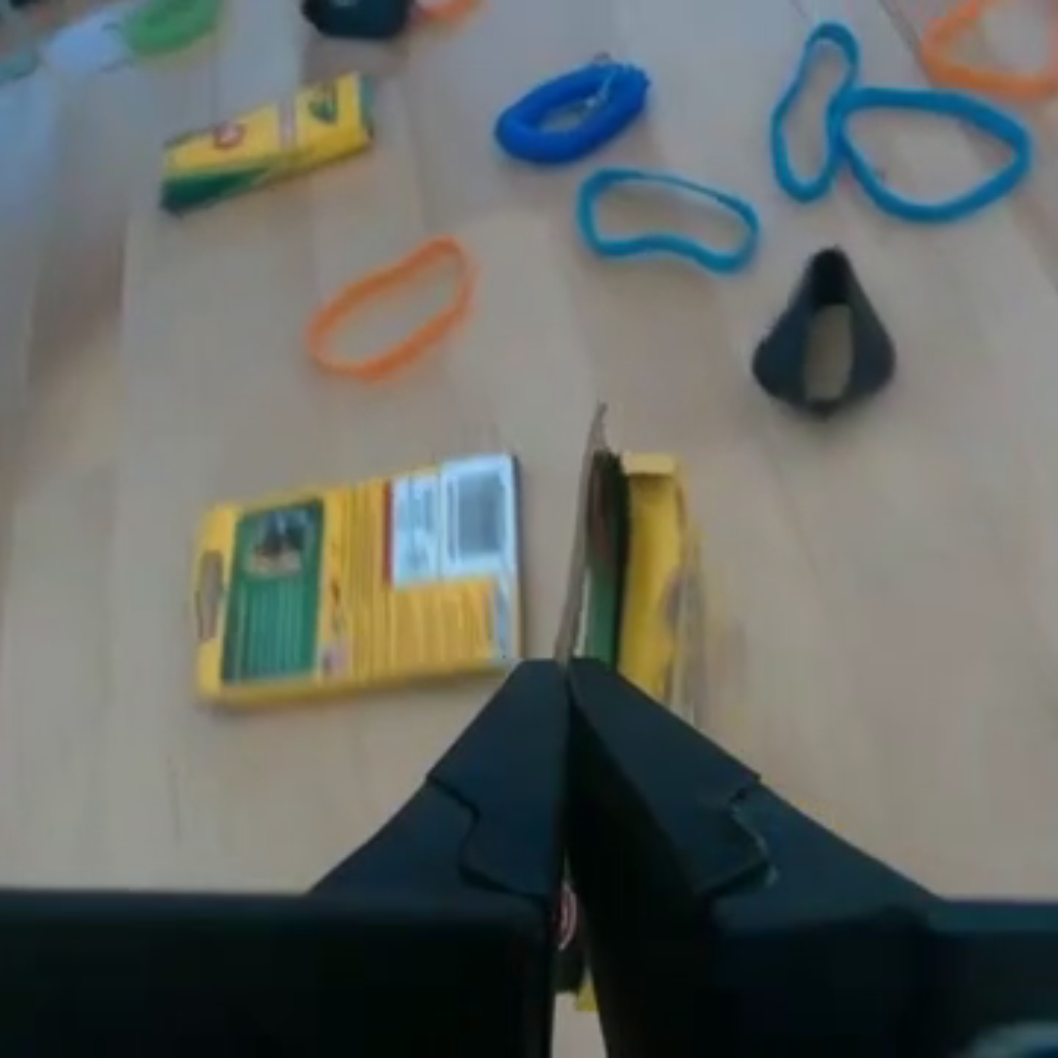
Input: In a selfie-style mirrored version of this photo, is the small black clip @ 827,289 on the left side?
Output: Yes
Input: Would rotating the camera to the left push the small black clip @ 827,289 further from the centre of view?
Output: Yes
